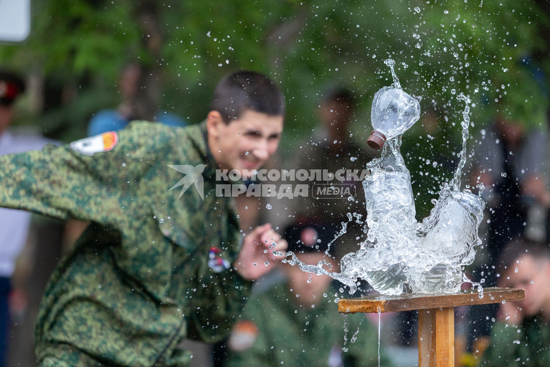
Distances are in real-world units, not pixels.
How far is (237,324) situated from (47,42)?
6.56 feet

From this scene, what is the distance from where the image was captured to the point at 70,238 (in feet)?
20.3

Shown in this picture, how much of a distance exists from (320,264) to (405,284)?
175 centimetres

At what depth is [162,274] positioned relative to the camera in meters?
4.03

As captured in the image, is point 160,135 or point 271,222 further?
point 271,222

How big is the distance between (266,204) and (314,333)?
0.75 metres

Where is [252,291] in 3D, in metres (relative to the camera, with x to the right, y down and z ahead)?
(-0.10, 0.48, 4.87)

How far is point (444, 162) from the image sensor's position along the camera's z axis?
19.3 ft

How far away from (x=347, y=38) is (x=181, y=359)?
7.44 ft

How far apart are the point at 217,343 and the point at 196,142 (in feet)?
4.13

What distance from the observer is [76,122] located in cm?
606

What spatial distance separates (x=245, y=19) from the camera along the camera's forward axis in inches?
227

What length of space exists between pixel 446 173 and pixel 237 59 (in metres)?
1.28

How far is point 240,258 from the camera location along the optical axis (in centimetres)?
462

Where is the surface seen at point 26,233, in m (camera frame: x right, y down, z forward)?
(-1.47, 0.29, 6.44)

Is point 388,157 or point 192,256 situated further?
point 192,256

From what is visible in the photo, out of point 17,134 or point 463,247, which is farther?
point 17,134

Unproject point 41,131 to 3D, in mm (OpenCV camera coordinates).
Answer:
(-1308, -290, 6094)

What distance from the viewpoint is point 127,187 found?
3.91 metres

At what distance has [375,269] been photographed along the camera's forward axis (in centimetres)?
318

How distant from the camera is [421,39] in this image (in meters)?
5.81

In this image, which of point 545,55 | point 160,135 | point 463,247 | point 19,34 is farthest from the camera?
point 545,55

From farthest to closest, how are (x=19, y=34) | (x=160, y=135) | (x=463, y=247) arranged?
(x=19, y=34)
(x=160, y=135)
(x=463, y=247)
